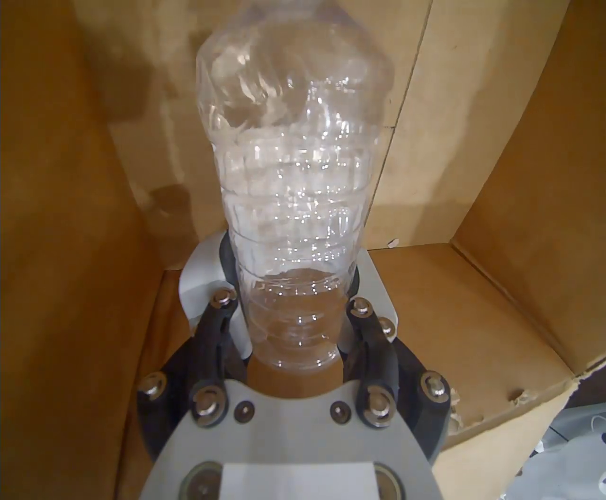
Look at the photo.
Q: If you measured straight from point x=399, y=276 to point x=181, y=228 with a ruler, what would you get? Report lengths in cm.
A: 18.8 cm
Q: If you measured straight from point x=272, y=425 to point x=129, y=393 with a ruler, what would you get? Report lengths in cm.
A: 11.3 cm
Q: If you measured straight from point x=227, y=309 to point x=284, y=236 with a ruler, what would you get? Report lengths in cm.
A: 3.6 cm
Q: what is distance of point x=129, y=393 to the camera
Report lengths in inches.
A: 4.7 in
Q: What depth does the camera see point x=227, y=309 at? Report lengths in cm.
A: 8.7 cm
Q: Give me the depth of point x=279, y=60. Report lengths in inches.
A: 2.5 in
